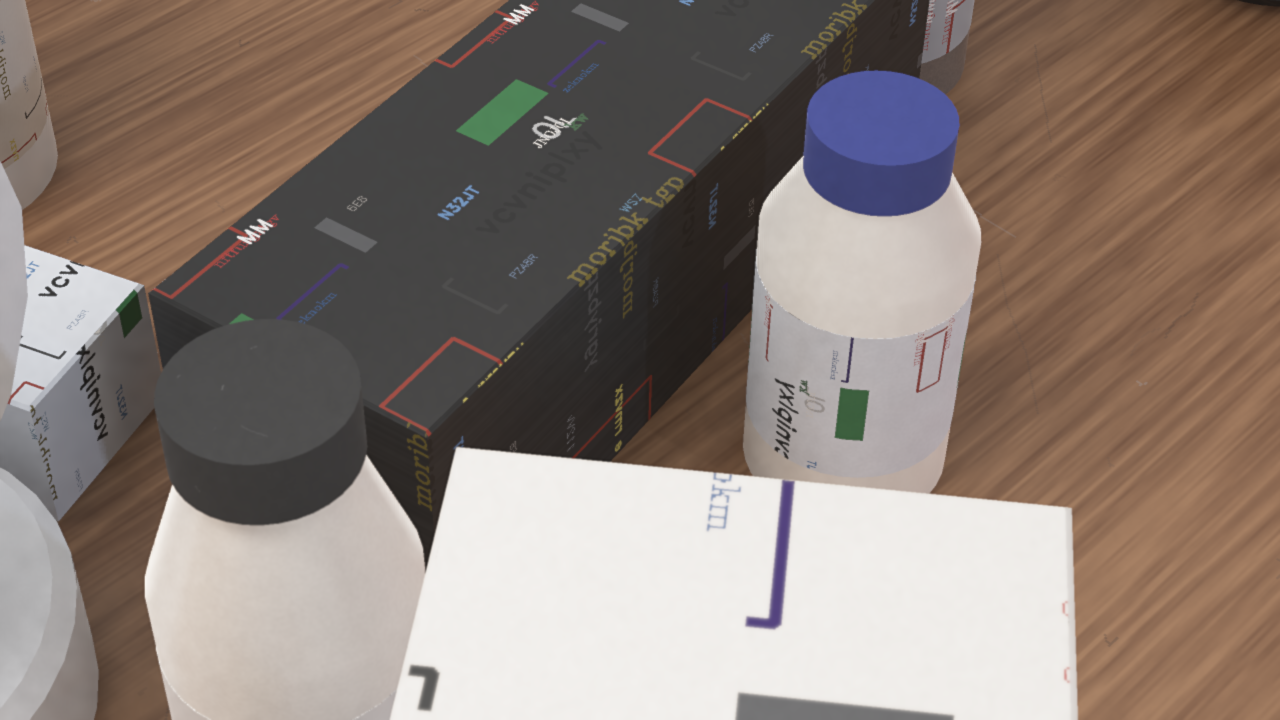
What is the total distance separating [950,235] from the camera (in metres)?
0.440

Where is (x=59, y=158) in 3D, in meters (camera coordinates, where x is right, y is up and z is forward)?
(-0.150, 0.052, 0.568)

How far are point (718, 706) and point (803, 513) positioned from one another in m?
0.026

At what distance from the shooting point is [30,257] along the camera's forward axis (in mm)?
488

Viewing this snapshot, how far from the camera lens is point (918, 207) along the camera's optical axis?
17.01 inches

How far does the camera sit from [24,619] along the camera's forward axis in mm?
417

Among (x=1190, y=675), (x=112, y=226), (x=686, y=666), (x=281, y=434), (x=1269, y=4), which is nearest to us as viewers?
(x=686, y=666)

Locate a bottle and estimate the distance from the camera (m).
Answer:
(862, 292), 0.437 m

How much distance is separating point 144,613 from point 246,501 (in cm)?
15.8

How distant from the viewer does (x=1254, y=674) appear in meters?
0.456

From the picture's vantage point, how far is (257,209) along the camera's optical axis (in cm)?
45.8

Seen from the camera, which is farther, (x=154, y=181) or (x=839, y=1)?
(x=154, y=181)

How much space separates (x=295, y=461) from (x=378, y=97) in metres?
0.290

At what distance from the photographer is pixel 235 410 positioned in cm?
31.8

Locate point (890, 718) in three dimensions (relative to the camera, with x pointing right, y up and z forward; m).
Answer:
(0.024, -0.034, 0.209)

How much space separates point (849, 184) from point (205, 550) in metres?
0.159

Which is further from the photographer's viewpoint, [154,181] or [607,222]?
[154,181]

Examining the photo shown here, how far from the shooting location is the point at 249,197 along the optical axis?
55.9 centimetres
